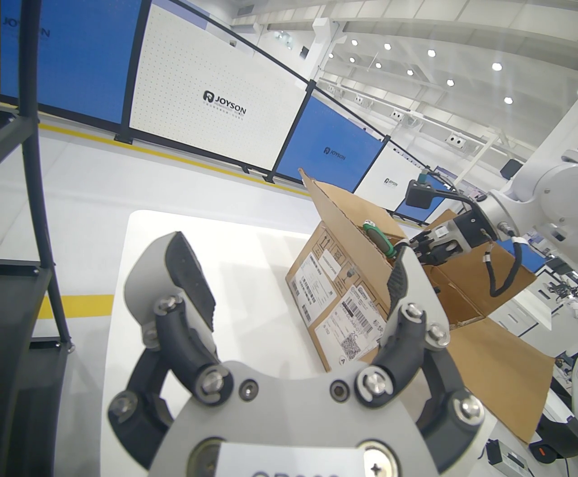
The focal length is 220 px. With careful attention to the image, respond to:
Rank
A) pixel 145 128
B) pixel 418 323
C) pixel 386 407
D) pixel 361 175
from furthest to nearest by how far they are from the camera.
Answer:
pixel 361 175
pixel 145 128
pixel 418 323
pixel 386 407

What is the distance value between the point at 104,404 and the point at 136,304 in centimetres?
22.1

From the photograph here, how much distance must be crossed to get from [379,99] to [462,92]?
196.9cm

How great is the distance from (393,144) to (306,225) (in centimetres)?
209.5

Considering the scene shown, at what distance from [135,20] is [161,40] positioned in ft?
0.651

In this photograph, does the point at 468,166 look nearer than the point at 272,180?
No

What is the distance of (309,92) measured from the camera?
219.9 centimetres

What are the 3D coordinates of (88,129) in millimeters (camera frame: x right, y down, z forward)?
(-1760, -928, 1717)

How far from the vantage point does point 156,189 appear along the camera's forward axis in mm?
1533

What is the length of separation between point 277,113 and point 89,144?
164.7 cm

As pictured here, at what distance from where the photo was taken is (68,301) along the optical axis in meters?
0.770

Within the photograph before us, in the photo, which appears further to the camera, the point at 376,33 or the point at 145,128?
the point at 376,33

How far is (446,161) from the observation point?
5360 mm

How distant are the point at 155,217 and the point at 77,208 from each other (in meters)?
1.125

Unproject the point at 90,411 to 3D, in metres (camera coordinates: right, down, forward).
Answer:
(-0.605, 0.513, 0.576)

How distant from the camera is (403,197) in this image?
13.058 feet

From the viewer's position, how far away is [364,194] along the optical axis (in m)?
3.557

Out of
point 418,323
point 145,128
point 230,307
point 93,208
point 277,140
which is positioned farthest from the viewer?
point 277,140

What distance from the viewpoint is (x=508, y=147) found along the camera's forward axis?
15.306 feet

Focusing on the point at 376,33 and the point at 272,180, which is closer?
the point at 272,180

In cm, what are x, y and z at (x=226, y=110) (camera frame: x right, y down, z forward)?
(-64.4, -121.3, 200.5)

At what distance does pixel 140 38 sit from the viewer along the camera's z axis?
1464 millimetres

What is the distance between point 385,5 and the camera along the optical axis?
4.301m
